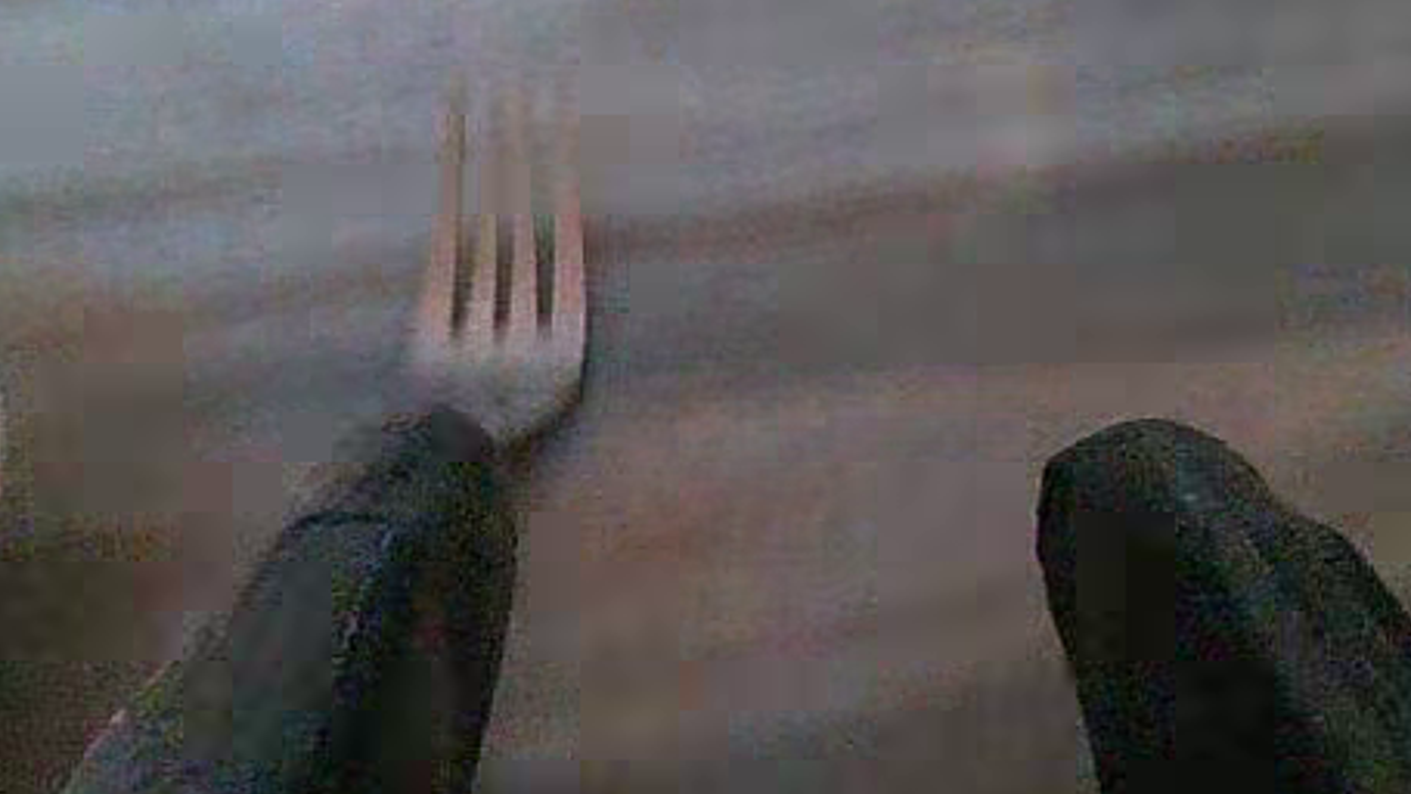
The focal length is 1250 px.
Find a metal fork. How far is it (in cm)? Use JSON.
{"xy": [497, 342], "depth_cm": 15.0}
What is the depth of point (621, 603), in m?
0.121
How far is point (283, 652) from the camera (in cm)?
6.7
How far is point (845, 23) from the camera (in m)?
0.201
